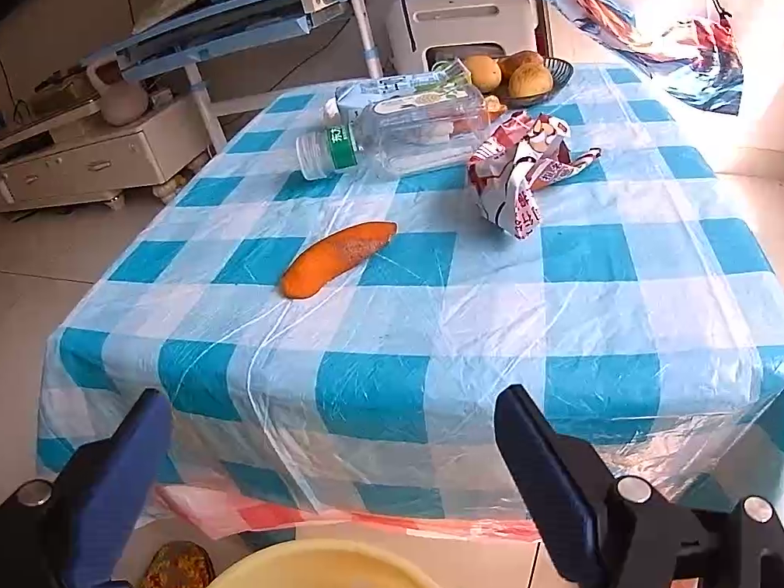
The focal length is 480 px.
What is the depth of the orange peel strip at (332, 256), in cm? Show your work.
Actual size ≈ 8.3 cm
Edge pixels: (279, 292), (387, 221)
Size in pixels = √((387 − 279)² + (292 − 221)²) = 129 px
Distance = focal length × actual size / size in pixels = 480 × 8.3 / 129 = 30.9 cm
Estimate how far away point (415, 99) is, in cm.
37.3
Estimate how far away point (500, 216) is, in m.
0.273
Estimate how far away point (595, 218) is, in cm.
27.6
